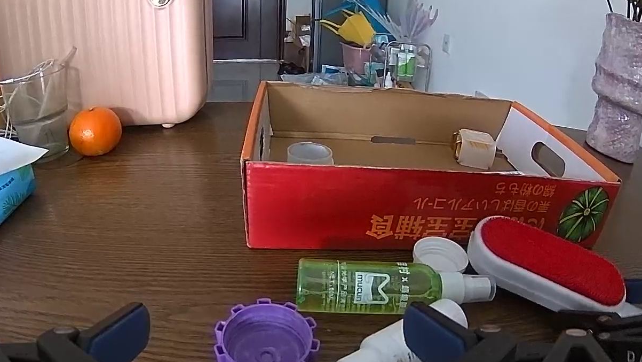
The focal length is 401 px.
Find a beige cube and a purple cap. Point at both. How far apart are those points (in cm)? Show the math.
Beige cube: pixel (473, 148), depth ≈ 41.4 cm
Purple cap: pixel (265, 353), depth ≈ 20.4 cm
Offset in the image plane ≈ 27.2 cm
Depth offset = 41.4 − 20.4 = 21.0 cm
Straight-line distance = √(offset in the image plane² + depth offset²) = √(27.2² + 21.0²) = 34.4 cm
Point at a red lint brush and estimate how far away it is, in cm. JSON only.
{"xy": [553, 268], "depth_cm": 21.5}
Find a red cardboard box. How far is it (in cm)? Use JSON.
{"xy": [430, 220], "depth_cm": 27.6}
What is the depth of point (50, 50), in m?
0.429
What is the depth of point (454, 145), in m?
0.447
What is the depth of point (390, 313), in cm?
22.9
